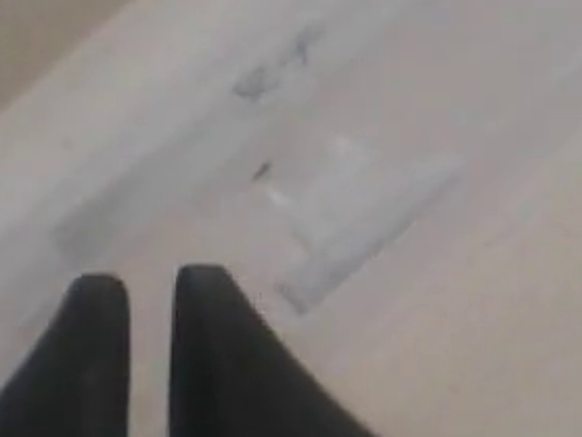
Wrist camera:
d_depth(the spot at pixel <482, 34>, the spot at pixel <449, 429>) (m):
0.04
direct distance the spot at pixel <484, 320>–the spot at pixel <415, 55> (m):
0.07
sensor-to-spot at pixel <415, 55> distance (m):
0.27
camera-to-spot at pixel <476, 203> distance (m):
0.25
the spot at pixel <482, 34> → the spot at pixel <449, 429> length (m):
0.10
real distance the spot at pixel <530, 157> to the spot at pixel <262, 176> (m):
0.06
